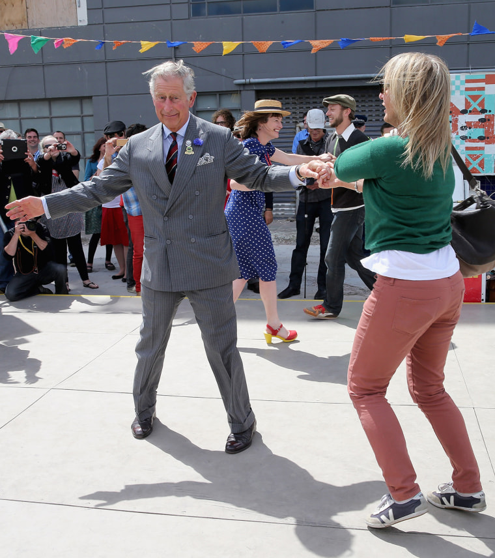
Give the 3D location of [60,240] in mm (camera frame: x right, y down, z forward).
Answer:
(-2409, -492, 7637)

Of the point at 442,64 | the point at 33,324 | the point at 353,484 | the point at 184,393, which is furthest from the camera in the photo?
the point at 33,324

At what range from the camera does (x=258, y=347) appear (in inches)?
196

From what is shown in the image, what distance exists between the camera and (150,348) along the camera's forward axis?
129 inches

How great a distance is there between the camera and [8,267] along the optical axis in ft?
23.4

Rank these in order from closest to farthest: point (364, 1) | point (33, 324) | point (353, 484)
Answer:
point (353, 484), point (33, 324), point (364, 1)

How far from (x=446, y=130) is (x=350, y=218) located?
3.18 meters

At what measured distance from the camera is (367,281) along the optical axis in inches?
227

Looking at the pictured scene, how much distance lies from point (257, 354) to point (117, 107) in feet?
37.7

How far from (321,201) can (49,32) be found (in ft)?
36.5

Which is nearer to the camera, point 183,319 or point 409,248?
point 409,248

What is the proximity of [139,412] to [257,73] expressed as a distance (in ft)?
39.8

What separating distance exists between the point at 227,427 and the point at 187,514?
886 mm

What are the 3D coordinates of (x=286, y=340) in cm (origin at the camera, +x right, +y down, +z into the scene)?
(34, 53, 508)

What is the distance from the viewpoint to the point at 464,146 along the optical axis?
6711mm

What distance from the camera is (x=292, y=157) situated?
14.8ft

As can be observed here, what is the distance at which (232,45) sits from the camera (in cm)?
1076

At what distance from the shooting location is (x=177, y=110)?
300 centimetres

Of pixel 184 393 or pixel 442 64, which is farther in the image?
pixel 184 393

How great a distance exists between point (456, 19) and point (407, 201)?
42.1ft

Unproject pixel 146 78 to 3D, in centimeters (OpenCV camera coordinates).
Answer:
(-230, -458, 1353)

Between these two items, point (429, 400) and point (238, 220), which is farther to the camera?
point (238, 220)

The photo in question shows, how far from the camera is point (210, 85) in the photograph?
14.3 metres
